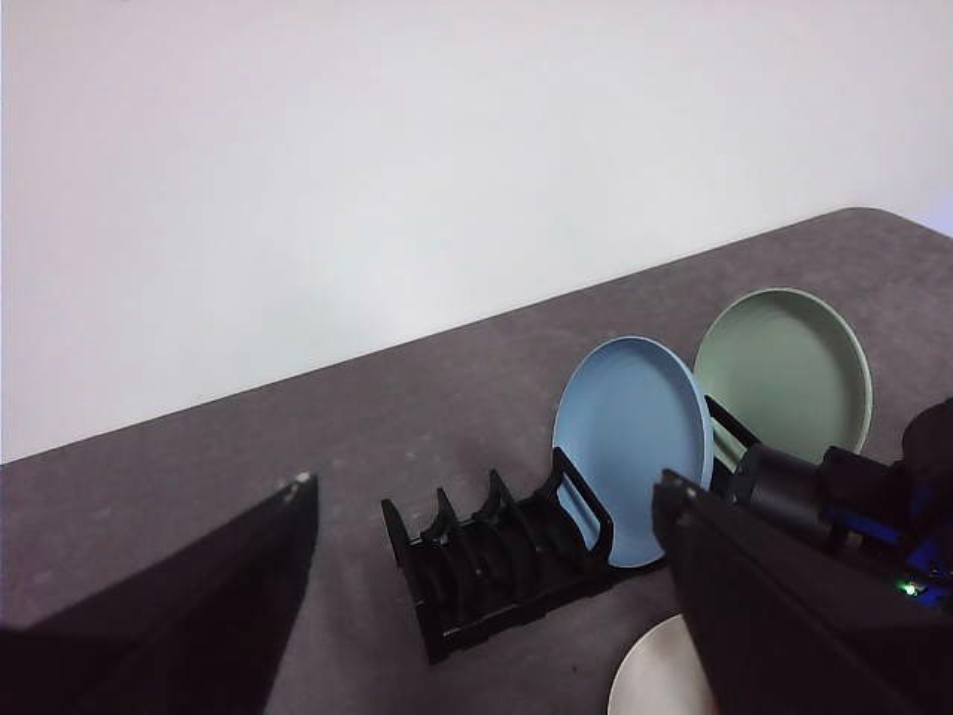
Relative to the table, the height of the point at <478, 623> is 0.018 m.
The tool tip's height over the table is 0.422 m.
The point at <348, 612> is 0.000 m above the table.
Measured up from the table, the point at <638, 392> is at 0.123 m.
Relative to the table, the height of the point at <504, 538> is 0.023 m.
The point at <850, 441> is 0.109 m above the table.
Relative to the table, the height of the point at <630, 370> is 0.136 m.
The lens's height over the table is 0.521 m.
